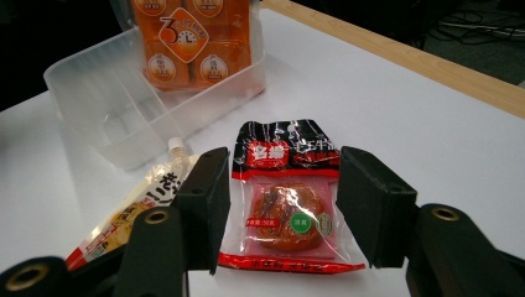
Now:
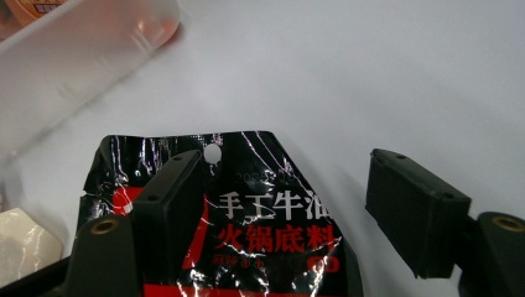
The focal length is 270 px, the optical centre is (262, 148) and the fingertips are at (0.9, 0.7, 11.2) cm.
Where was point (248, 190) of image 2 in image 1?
[305, 139]
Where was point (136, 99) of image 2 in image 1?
[244, 117]
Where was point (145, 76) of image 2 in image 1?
[247, 107]
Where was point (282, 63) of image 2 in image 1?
[314, 102]
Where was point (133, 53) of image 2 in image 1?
[243, 98]
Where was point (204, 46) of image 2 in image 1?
[276, 96]
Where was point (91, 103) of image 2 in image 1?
[220, 118]
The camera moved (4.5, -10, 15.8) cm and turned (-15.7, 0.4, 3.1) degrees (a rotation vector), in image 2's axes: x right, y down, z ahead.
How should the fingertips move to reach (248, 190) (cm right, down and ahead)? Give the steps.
In image 1: (305, 139)
Lens distortion: small
With the camera's turn undone = (305, 139) rotated by (15.7, -0.4, -3.1) degrees = (302, 60)
Shift in y = 60 − 190 = -130 px
Pixels from centre = 60 − 148 = -88 px
Depth = (focal length × move down − pixels from centre × move ahead) ÷ shift = (270 × (-10) − (-88) × 15.8) ÷ (-130) = (-2700 − (-1390.4)) ÷ (-130) = -1309.6 ÷ (-130) = 10.1 cm
Right of the camera = (x − centre x) × depth ÷ focal length = (248 − 262) × 10.1 ÷ 270 = -0.5 cm
Down from the camera = (y − centre y) × depth ÷ focal length = (190 − 148) × 10.1 ÷ 270 = 1.6 cm
From the fingertips = (right, down, depth) − fingertips = (-0.5, 1.6, 10.1) − (0.9, 0.7, 11.2) = (-1.4, 0.9, -1.1) cm
Between the fingers? yes
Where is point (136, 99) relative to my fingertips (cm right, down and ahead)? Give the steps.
In image 1: (244, 117)
Lens distortion: small
With the camera's turn undone = (244, 117) rotated by (15.7, -0.4, -3.1) degrees = (237, 39)
Shift in x = 237 − 136 = 101 px
Pixels from centre = 237 − 262 = -25 px
Depth = (focal length × move right − pixels from centre × move ahead) ÷ shift = (270 × 4.5 − (-25) × 15.8) ÷ 101 = (1215 − (-395)) ÷ 101 = 1610 ÷ 101 = 15.9 cm
Right of the camera = (x − centre x) × depth ÷ focal length = (136 − 262) × 15.9 ÷ 270 = -7.4 cm
Down from the camera = (y − centre y) × depth ÷ focal length = (99 − 148) × 15.9 ÷ 270 = -2.9 cm
From the fingertips = (right, down, depth) − fingertips = (-7.4, -2.9, 15.9) − (0.9, 0.7, 11.2) = (-8.3, -3.6, 4.7) cm
Between the fingers? no
